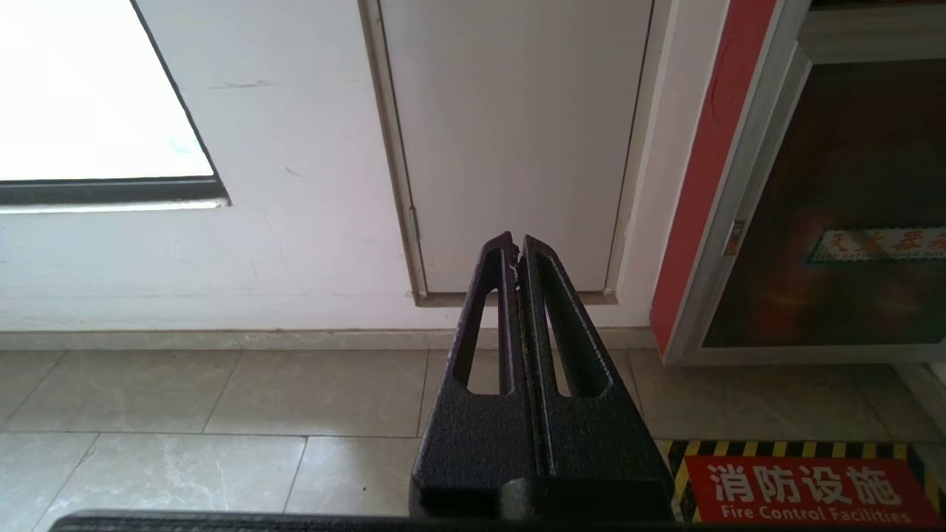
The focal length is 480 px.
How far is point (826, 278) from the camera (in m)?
1.006
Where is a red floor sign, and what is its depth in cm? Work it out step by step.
Location: (806, 490)
Edge pixels: (689, 488), (924, 492)
Span in the image = sqrt((924 - 689)^2 + (492 - 488)^2) = 235 px
Actual span ≈ 52.0 cm
Depth = focal length * actual span / span in the image = 480 * 52.0 / 235 = 106.2 cm
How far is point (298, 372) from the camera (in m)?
1.453
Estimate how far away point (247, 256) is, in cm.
128.6
